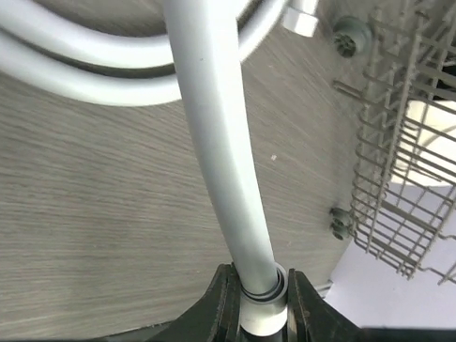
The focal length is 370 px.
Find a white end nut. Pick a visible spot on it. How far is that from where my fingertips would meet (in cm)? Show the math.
Where the fingertips would meet: pixel (265, 270), depth ≈ 14.9 cm
White end nut: pixel (298, 22), depth ≈ 25.0 cm
Forward = object depth − fingertip depth = 25.0 − 14.9 = 10.1 cm
Right of the fingertips ≈ 2.0 cm
Down from the fingertips ≈ -15.7 cm
Total distance = √(forward² + right² + down²) = √(10.1² + 2.0² + (-15.7)²) = 18.8 cm
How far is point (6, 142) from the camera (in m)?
0.164
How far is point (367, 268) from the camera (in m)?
0.877
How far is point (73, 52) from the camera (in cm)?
15.1
